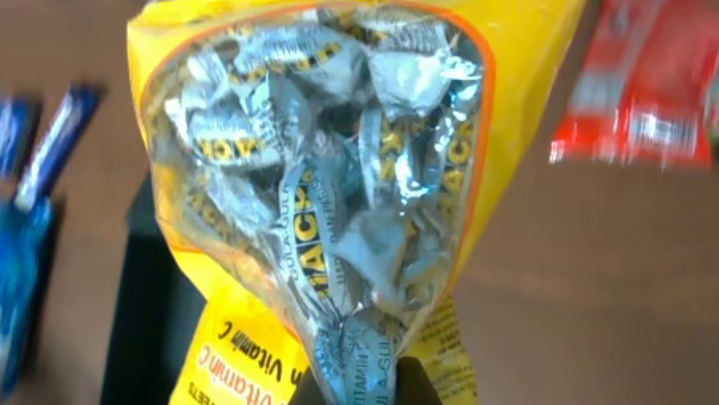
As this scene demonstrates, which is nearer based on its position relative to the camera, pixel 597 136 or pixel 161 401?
pixel 597 136

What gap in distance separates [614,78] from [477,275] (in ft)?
0.60

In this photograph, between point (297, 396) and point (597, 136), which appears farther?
point (597, 136)

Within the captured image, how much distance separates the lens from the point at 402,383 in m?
0.07

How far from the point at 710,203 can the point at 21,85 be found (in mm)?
655

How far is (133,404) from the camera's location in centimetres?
43.0

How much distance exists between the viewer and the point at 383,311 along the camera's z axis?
0.08m

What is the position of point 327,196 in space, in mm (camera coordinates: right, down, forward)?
(-5, -1, 84)

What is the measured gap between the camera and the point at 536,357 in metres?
0.41

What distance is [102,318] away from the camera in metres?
0.49

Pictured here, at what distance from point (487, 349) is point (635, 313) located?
118 mm

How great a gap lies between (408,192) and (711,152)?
417 mm

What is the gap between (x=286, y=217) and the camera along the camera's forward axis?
8.4 centimetres

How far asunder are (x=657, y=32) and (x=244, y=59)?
1.331 feet

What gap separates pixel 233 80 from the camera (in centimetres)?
9.2

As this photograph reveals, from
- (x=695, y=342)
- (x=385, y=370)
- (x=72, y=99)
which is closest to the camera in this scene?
(x=385, y=370)

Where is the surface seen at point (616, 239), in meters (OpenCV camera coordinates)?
(0.204, 0.030, 0.410)

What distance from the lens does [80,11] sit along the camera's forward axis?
21.04 inches

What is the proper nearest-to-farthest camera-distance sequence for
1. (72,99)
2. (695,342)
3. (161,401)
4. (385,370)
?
(385,370) → (695,342) → (161,401) → (72,99)

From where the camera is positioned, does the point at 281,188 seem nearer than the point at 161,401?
Yes

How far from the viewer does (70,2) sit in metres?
0.54

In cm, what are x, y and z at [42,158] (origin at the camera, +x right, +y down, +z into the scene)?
(-31.0, -4.3, 50.0)
